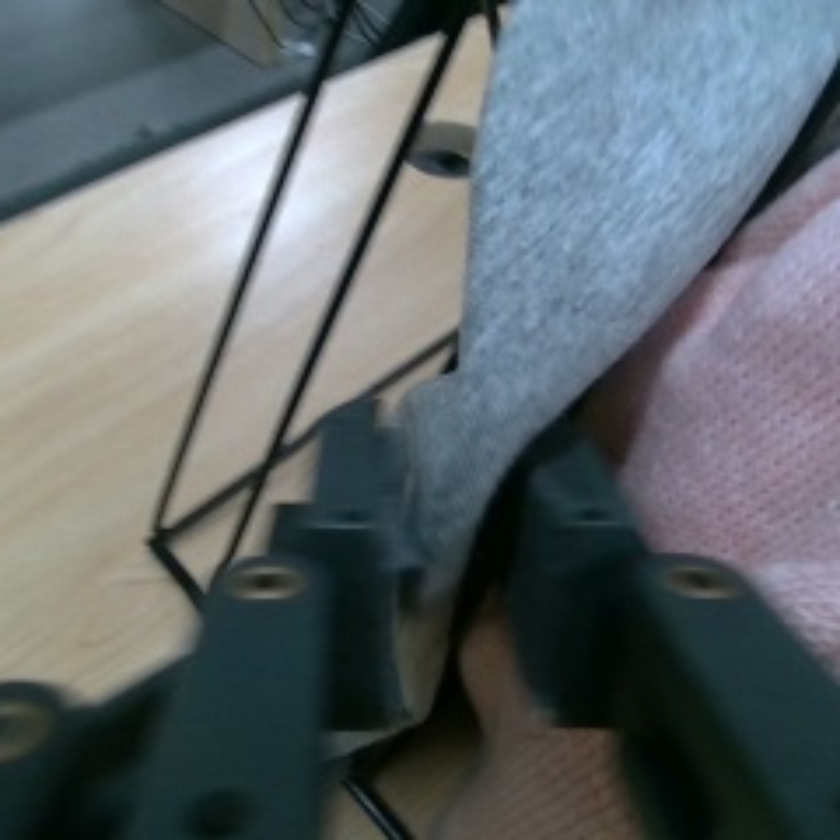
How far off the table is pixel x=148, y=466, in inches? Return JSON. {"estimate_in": 0.0}
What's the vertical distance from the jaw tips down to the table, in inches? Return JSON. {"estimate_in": 4.8}
